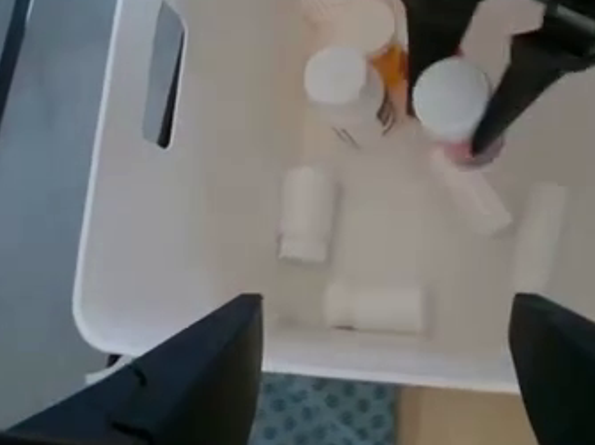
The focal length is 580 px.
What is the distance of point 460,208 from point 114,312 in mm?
255

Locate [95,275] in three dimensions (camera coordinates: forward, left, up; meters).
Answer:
(0.277, 0.095, -0.025)

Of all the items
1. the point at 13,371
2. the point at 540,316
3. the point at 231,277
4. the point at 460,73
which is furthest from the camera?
the point at 13,371

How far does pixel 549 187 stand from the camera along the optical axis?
39.8 centimetres

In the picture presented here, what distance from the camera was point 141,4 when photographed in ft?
0.979

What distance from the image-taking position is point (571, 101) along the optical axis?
1.353 feet

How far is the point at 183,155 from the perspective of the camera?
1.072 ft

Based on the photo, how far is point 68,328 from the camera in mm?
1473

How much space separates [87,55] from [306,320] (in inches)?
57.89

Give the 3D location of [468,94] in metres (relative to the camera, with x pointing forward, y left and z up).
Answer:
(0.288, -0.087, 0.065)

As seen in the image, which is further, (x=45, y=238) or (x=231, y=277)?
(x=45, y=238)

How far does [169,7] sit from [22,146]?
1518 millimetres

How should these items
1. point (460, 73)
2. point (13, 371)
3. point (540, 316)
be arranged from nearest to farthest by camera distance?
point (540, 316) → point (460, 73) → point (13, 371)

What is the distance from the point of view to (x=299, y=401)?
40.8 cm

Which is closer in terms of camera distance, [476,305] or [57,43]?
[476,305]

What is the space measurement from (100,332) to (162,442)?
223 millimetres

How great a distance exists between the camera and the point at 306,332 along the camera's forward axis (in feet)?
1.350

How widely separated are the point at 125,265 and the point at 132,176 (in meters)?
0.045

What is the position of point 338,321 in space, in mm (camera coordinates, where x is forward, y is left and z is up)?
(422, -31, -73)

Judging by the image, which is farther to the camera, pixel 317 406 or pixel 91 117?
pixel 91 117

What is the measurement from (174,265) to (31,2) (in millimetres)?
1765

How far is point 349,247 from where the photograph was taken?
17.20 inches

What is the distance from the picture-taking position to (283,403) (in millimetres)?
410
